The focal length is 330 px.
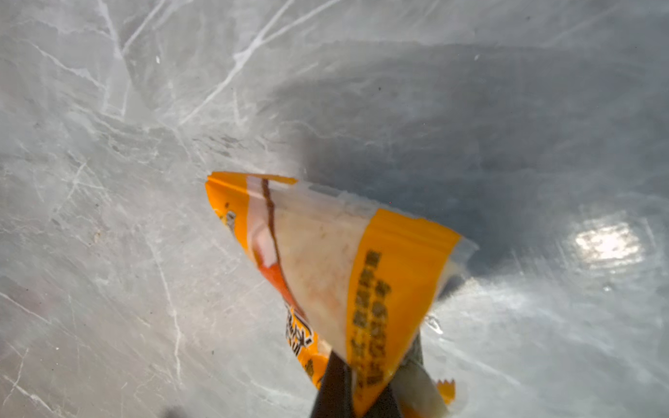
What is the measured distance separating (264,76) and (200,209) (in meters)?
0.07

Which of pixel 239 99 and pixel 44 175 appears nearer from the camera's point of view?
pixel 239 99

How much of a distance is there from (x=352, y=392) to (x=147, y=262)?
0.493 feet

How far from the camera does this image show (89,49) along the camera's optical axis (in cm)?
15.0

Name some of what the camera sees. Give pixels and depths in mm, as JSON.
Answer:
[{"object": "orange-and-white packet", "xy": [353, 263], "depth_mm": 77}]

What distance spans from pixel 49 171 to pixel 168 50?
12.1cm

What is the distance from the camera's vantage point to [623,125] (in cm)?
7.8

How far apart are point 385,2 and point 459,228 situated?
0.07m

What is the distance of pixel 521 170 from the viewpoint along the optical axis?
3.63 inches

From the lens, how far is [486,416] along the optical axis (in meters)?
0.13

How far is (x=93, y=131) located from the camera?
168 millimetres

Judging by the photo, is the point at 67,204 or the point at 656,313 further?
the point at 67,204

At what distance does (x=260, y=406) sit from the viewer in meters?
0.19

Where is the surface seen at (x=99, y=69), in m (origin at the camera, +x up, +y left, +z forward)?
(0.061, 0.108, 0.152)

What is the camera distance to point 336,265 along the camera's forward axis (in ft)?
0.26

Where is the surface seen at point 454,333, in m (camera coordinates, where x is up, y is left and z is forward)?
(-0.042, -0.044, 0.121)

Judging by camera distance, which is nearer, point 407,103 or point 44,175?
point 407,103

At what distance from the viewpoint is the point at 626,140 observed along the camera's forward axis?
0.08 meters
